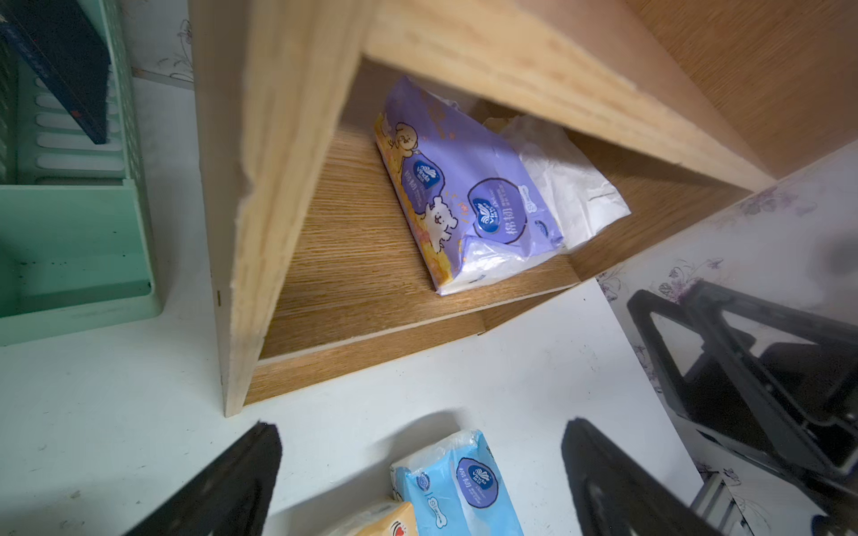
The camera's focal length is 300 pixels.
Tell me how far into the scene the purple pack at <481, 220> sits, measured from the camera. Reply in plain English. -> The scene depth at the purple pack at <481, 220> is 19.4 cm.
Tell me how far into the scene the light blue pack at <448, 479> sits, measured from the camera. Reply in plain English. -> The scene depth at the light blue pack at <448, 479> is 28.9 cm.
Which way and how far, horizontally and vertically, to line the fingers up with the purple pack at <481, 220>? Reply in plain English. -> Lining the jaws up with the purple pack at <481, 220> requires a translation of 3.7 cm to the right and 2.4 cm up.
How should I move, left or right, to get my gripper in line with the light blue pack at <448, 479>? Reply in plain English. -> Measured against the claw, the light blue pack at <448, 479> lies right.
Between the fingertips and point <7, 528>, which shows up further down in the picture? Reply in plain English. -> In the picture, point <7, 528> appears further down.
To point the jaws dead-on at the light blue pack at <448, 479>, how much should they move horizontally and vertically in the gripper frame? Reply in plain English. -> The in-plane displacement from the gripper axis to the light blue pack at <448, 479> amounts to 2.3 cm to the right and 21.5 cm down.
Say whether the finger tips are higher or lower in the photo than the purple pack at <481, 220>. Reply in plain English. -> In the photo, the finger tips appear lower than the purple pack at <481, 220>.
